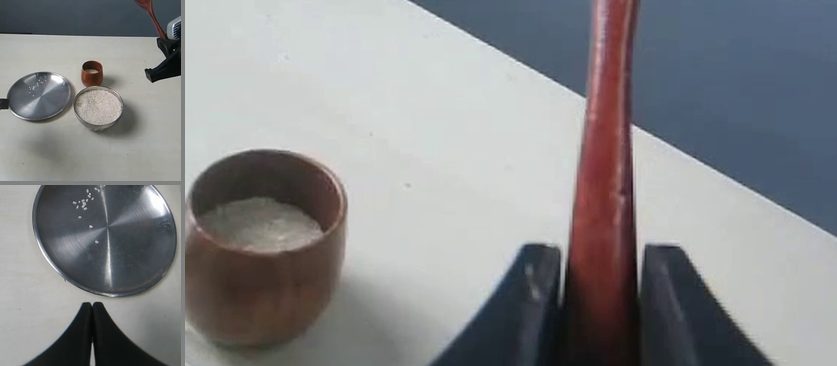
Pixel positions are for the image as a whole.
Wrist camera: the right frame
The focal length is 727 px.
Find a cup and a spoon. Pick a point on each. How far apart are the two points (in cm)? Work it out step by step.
Cup: pixel (258, 266), depth ≈ 31.6 cm
Spoon: pixel (605, 105), depth ≈ 11.6 cm
Difference across the image ≈ 16.5 cm
Depth difference = 31.6 - 11.6 = 20.0 cm
Total distance = √(difference across the image² + depth difference²) = √(16.5² + 20.0²) = 25.9 cm
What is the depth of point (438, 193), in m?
0.489
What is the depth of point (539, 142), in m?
0.571
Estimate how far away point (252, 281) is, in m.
0.319
